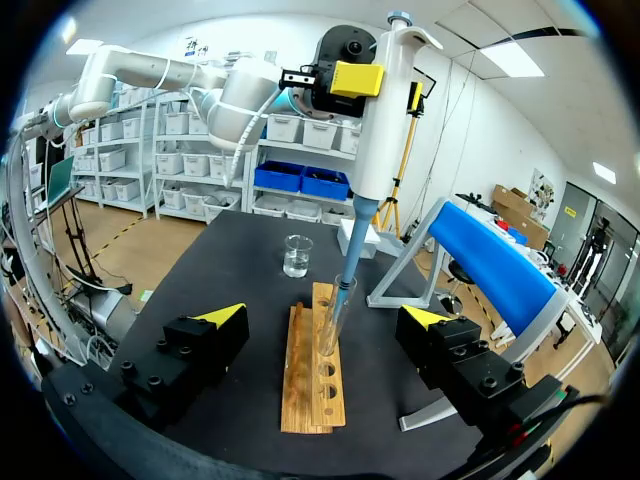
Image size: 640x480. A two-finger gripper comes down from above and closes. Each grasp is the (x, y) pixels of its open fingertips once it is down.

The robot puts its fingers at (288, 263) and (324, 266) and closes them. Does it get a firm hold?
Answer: No

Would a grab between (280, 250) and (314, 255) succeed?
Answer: Yes

